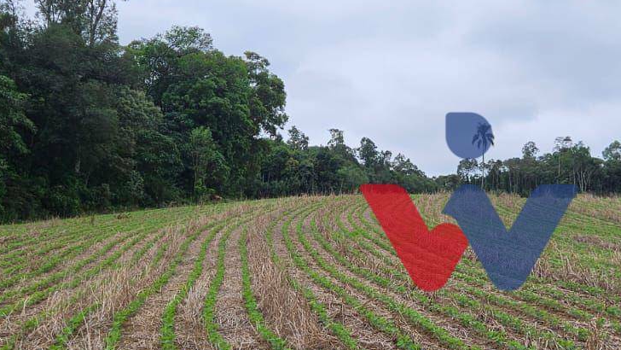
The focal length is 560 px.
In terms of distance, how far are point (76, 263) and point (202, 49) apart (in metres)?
43.0

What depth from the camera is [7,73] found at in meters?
32.0

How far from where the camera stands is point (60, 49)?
3348 centimetres

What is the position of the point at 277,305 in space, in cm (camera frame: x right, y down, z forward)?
(-40, 198, 882)

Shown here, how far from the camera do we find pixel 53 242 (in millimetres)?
17942

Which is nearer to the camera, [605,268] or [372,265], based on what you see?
[605,268]

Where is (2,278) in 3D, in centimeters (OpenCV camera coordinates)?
(-560, 196, 1217)

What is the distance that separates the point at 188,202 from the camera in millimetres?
42951

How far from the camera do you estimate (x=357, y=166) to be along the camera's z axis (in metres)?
67.3

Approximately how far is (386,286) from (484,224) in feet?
38.9

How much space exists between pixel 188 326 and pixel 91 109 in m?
27.0

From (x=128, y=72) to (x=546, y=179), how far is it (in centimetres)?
4172

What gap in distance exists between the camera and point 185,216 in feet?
89.1

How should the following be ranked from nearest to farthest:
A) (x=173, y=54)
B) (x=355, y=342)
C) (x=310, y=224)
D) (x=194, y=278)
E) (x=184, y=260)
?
1. (x=355, y=342)
2. (x=194, y=278)
3. (x=184, y=260)
4. (x=310, y=224)
5. (x=173, y=54)

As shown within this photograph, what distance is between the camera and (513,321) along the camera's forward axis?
7.51m

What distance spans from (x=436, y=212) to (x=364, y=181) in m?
35.2

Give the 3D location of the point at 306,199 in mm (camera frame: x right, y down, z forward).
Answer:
(136, 1507, 35602)

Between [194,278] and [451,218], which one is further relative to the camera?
[451,218]

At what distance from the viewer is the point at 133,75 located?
3725 cm

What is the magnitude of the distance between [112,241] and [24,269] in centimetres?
493

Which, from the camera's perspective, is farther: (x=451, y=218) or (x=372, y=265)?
(x=451, y=218)

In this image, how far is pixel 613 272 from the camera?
33.5 feet

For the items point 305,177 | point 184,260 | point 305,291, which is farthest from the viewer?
point 305,177
